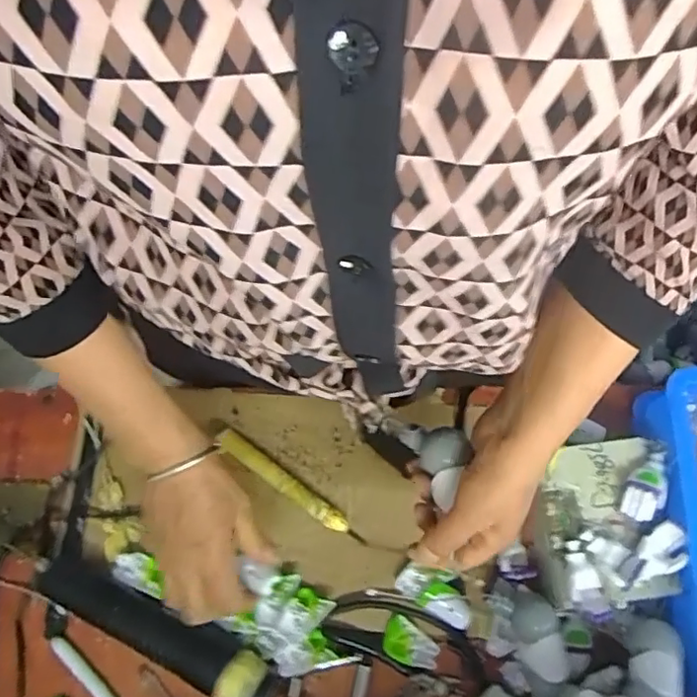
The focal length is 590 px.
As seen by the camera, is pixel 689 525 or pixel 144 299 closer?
pixel 144 299

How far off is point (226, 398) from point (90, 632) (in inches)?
8.53

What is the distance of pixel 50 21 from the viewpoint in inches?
4.75

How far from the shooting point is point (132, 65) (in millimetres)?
127

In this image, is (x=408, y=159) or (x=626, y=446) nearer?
(x=408, y=159)

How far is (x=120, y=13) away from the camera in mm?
119

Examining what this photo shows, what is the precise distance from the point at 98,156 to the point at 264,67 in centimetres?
5.2

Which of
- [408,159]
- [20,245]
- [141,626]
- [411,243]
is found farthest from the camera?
[141,626]

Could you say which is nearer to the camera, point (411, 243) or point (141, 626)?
point (411, 243)

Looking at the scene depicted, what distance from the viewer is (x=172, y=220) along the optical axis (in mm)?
175

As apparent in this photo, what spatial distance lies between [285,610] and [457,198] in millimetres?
403

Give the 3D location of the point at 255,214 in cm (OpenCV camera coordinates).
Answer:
(-2.6, -3.8, 16.9)

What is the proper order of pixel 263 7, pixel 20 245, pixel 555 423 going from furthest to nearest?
pixel 555 423 > pixel 20 245 > pixel 263 7

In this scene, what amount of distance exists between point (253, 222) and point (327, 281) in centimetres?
4.0

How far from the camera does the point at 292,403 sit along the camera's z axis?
53.9 cm

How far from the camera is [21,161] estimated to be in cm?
32.7

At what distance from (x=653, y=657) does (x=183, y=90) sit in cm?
46.8

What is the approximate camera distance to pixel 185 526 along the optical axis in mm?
397

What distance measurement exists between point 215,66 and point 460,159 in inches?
2.36

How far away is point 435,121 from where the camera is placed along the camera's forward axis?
0.140 metres

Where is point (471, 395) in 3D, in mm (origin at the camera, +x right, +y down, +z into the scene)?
(112, 43, 532)

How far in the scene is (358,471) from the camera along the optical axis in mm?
519

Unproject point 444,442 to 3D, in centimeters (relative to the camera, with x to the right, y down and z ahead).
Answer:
(6.9, 6.7, 41.7)
